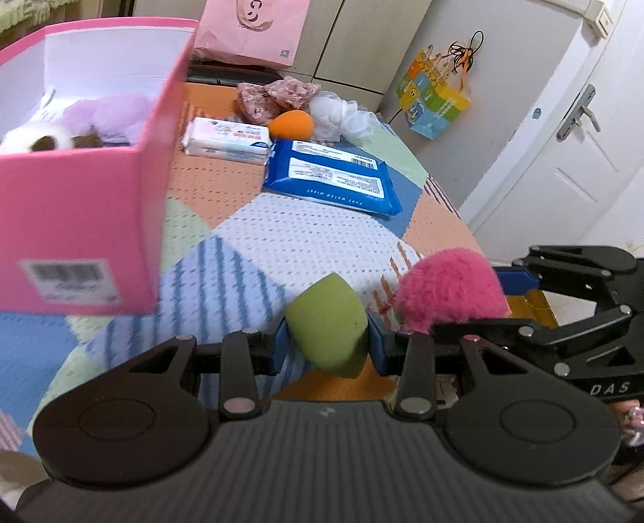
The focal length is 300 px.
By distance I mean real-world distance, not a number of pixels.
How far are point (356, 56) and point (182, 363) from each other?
3.990 ft

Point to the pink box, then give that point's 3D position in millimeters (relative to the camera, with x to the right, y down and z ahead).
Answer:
[81,209], at (-85, -14, 78)

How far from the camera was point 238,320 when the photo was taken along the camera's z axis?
0.170 metres

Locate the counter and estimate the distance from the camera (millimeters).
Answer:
(282, 250), 219 millimeters

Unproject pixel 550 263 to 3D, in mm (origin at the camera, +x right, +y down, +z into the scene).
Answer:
(149, 10, 158)

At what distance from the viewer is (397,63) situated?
1.058m

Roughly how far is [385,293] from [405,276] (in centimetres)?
7.0

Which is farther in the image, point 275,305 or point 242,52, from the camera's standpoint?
point 242,52

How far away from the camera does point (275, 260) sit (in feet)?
0.690

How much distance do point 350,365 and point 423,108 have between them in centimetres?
89.5

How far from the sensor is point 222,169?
0.837ft

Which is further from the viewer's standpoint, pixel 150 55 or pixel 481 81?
pixel 481 81

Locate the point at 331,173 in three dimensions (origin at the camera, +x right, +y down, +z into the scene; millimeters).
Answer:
(5, -67, 266)

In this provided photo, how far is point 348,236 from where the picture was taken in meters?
0.254

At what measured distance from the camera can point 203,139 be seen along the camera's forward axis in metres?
0.244

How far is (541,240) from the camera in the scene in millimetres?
1068

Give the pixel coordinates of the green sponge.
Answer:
(328, 322)

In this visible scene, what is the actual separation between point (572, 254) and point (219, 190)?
0.277 m

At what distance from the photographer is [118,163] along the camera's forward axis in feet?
0.241

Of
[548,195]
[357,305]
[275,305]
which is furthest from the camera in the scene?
[548,195]
